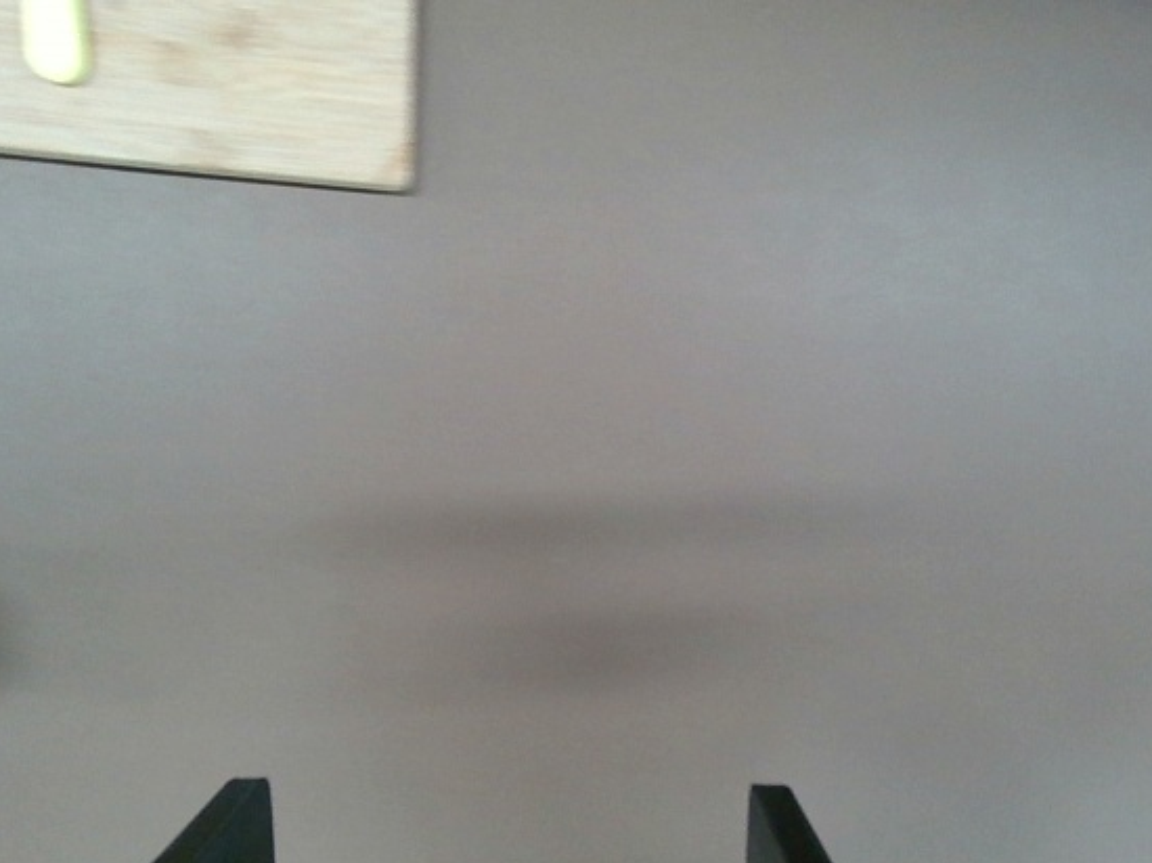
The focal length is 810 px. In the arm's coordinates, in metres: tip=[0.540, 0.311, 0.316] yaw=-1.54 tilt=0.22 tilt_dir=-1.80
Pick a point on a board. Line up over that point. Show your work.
Board: at (214, 95)
Where the gripper would land: (432, 517)
Error right in the image ~ -0.098 m
Error up in the image ~ 0.221 m
Image right, in the arm's axes = (cos(yaw), sin(yaw)) = (cos(-1.54), sin(-1.54)) = (0.031, -1.000)
Image up, in the arm's axes = (-sin(yaw), cos(yaw)) = (1.000, 0.031)
Move = error right * image right + error up * image up = -0.098 * (0.031, -1.000) + 0.221 * (1.000, 0.031) = (0.218, 0.105) m
Goal = tip + move = (0.540, 0.311) + (0.218, 0.105) = (0.758, 0.416) m
Distance to move = sqrt(0.218**2 + 0.105**2) = 0.242 m
Already lined up (within 0.02 m)? 0.242 >= 0.02, so no
